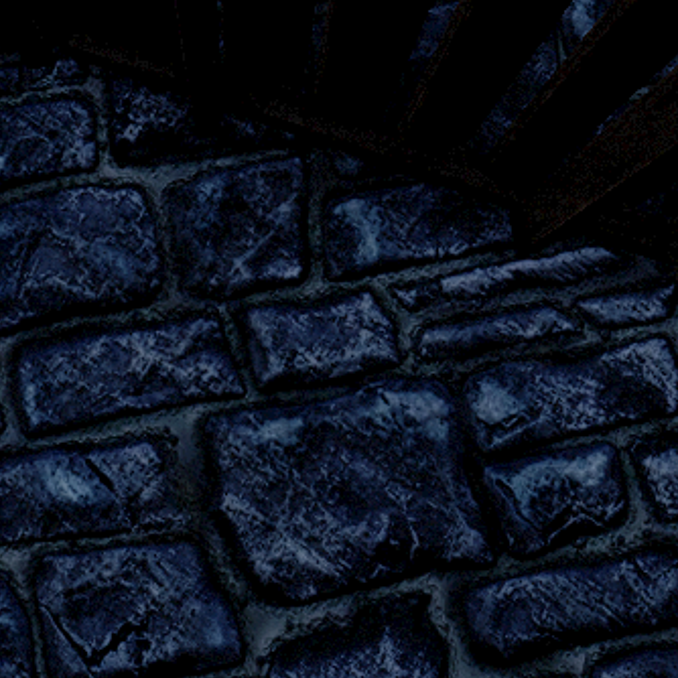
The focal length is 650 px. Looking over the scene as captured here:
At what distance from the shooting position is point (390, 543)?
2677 millimetres

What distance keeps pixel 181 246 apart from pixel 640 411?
2081mm

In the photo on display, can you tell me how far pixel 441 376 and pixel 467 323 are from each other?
0.26 meters

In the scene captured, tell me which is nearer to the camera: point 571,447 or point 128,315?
point 128,315

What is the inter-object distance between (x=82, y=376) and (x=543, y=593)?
2.10 meters

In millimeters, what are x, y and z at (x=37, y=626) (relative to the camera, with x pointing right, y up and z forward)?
(-1198, -1139, 2414)

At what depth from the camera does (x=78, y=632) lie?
7.99ft

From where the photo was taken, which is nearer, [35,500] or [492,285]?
[35,500]

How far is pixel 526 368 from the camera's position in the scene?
2887mm

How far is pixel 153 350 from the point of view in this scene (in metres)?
2.66

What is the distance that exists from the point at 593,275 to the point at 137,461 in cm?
212

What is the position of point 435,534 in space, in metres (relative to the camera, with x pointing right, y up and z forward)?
(0.38, -0.81, 2.71)

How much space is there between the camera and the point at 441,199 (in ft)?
9.70

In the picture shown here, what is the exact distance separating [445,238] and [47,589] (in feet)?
7.27

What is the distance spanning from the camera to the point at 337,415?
108 inches

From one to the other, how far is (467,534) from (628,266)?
4.49ft

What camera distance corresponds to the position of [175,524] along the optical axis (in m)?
2.56

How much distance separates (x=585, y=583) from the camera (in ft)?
9.09

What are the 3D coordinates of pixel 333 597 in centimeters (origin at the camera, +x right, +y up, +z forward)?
(-3, -105, 261)

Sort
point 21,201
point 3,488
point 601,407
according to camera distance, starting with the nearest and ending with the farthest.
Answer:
point 3,488 < point 21,201 < point 601,407

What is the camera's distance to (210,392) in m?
2.67

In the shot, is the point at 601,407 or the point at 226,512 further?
the point at 601,407

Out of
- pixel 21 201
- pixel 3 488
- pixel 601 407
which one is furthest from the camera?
pixel 601 407
